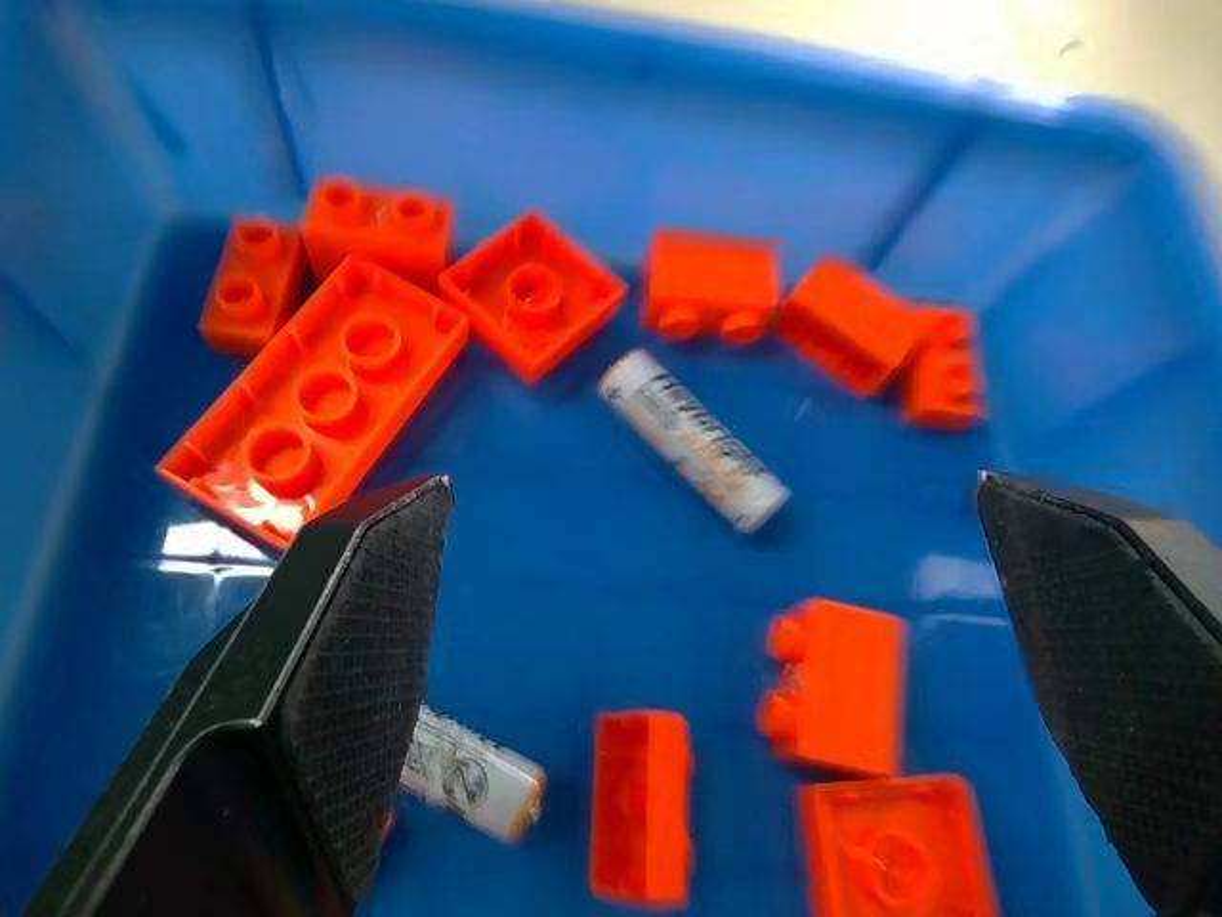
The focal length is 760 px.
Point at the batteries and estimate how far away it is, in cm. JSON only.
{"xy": [692, 436], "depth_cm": 16.7}
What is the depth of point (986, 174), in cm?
16.8
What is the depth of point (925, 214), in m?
0.177
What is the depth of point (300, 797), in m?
0.060
